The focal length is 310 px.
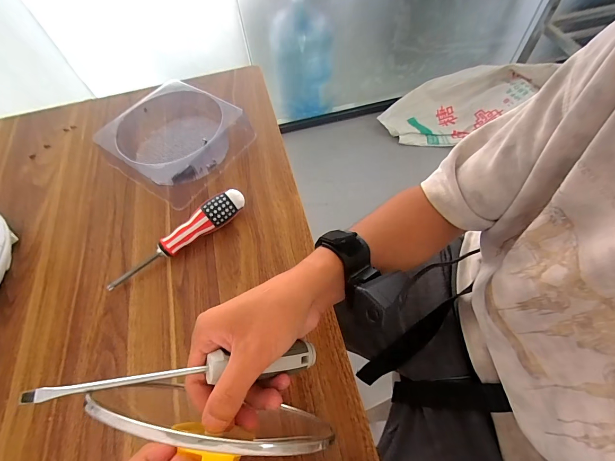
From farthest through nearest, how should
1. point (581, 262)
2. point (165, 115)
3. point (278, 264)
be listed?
point (165, 115) → point (278, 264) → point (581, 262)

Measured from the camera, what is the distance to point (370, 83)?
1.430 m

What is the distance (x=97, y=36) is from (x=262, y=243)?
1289 mm

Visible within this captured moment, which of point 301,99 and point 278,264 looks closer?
point 278,264

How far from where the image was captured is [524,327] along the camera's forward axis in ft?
0.944

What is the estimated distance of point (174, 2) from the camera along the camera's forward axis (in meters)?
1.111

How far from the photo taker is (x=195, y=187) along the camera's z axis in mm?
430

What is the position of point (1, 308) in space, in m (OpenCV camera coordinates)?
(-0.360, 0.092, 0.360)

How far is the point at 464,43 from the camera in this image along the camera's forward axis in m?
1.389

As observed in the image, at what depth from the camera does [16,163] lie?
19.22 inches

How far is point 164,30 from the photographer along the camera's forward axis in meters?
1.212

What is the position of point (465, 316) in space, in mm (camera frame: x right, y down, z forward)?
(228, 123, 442)

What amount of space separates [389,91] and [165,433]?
1.630 meters

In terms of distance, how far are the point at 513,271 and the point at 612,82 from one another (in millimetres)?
164

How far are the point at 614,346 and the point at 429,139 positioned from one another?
1344mm

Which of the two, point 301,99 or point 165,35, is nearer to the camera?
point 165,35

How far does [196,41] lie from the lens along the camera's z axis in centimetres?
127.6

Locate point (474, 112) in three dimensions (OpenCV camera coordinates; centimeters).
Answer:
(76.7, -54.3, 140.5)

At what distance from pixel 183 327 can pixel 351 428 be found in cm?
19.8

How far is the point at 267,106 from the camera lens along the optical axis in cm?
52.4

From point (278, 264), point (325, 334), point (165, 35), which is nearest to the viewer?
point (325, 334)

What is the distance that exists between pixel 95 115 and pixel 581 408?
0.749m
